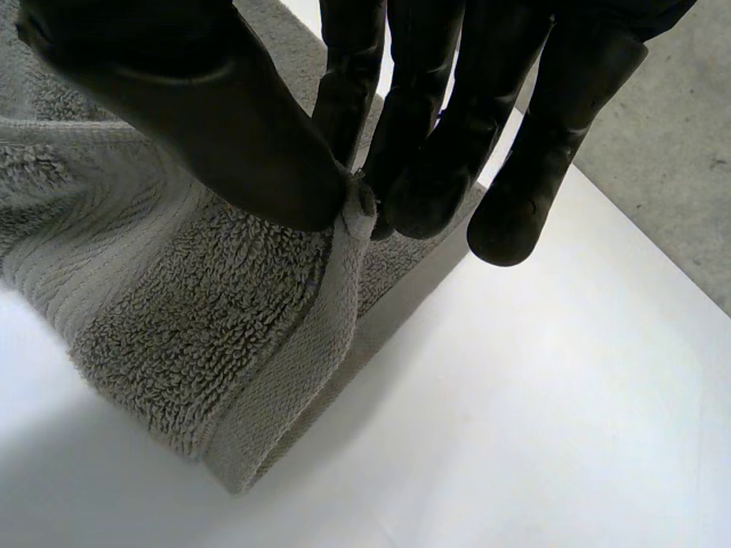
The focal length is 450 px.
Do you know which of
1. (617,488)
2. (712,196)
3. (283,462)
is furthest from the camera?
(712,196)

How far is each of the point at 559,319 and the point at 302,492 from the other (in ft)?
0.734

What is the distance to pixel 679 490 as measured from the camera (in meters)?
0.276

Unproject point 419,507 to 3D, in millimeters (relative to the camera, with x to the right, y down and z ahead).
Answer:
(25, 101, 191)

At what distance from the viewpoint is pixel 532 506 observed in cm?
21.9

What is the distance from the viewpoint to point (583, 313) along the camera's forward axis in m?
0.342

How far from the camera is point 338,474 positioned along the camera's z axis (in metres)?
0.182

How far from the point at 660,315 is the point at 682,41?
0.300m

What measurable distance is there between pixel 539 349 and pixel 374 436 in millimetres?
141

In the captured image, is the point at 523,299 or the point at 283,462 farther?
the point at 523,299

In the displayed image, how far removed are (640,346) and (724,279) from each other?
0.279 m

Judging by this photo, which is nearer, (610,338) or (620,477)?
(620,477)

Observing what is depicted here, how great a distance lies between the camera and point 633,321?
38.3cm

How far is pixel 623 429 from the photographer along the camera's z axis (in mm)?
281

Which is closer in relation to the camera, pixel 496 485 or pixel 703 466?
pixel 496 485

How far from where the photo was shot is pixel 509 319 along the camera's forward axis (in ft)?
0.948

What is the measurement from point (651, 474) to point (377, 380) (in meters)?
0.193

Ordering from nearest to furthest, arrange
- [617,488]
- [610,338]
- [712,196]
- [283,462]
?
[283,462]
[617,488]
[610,338]
[712,196]

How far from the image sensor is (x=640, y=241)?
0.529 m

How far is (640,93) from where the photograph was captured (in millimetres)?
517

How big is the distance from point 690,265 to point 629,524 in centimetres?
42.7

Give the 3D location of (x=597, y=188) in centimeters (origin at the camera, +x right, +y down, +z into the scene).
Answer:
(30.0, -10.3, 56.7)

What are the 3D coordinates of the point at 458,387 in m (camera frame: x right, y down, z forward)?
(0.051, 0.062, 0.236)
